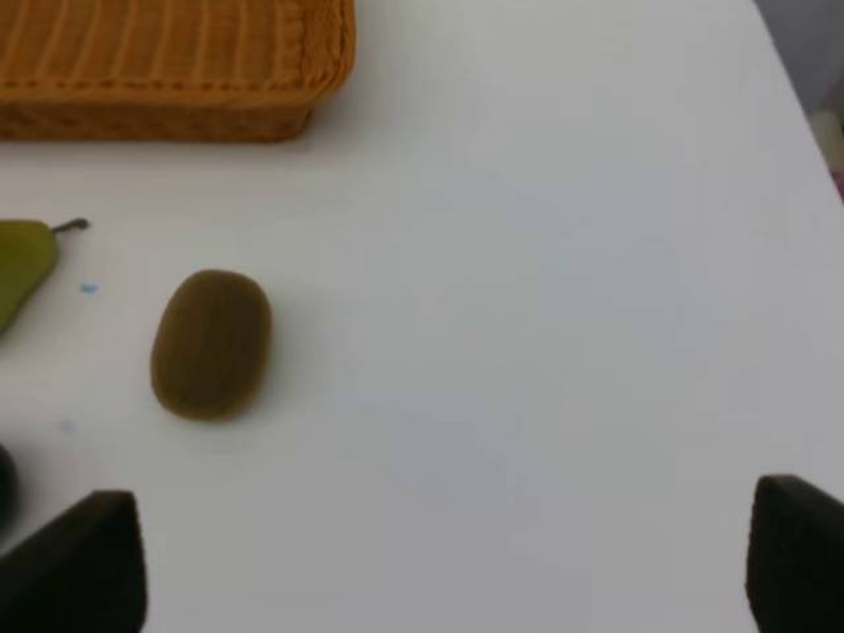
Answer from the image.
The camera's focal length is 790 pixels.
the kiwi near (x=210, y=344) est. width ... 5.7 centimetres.
sensor-to-kiwi near (x=210, y=344) distance ... 39.1 centimetres.
